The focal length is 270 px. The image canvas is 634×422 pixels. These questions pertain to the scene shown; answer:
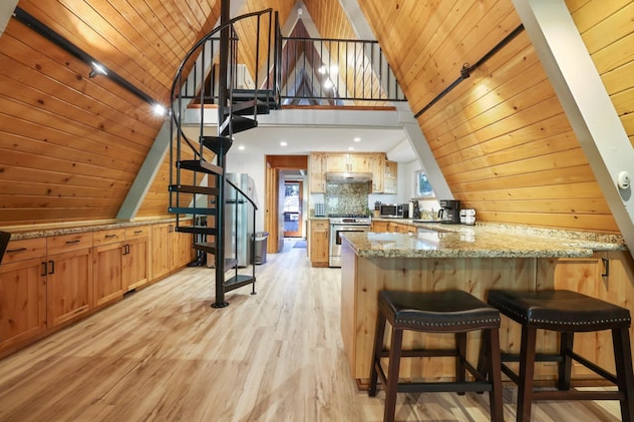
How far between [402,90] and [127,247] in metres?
3.71

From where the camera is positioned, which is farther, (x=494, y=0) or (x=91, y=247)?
(x=91, y=247)

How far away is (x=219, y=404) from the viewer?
1.51m

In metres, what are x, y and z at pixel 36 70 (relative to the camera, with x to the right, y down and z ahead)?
(-1.86, -0.93, 1.80)

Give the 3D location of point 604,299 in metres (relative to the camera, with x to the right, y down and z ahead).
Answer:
(1.76, 0.54, 1.65)

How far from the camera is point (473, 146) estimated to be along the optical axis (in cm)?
252

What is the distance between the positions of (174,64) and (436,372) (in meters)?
3.69

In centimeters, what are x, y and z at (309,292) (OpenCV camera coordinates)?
(-10, 106, 352)

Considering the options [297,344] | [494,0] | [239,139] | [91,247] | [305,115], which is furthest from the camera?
[239,139]

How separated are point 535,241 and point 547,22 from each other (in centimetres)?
125

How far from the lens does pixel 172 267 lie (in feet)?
13.6

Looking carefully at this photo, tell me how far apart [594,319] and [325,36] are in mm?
6676

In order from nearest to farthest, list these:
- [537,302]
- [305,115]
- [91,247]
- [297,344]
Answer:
[537,302], [297,344], [91,247], [305,115]

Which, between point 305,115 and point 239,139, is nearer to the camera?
point 305,115

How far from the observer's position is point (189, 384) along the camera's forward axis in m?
1.67

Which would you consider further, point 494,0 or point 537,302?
point 494,0

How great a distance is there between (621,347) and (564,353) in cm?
41

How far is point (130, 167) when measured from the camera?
324cm

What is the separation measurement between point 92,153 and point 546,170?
12.7 feet

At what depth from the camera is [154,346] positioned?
2108 mm

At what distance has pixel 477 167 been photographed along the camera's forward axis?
2650 millimetres

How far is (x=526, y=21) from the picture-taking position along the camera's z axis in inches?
54.5

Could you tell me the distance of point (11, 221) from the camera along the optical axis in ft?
7.77
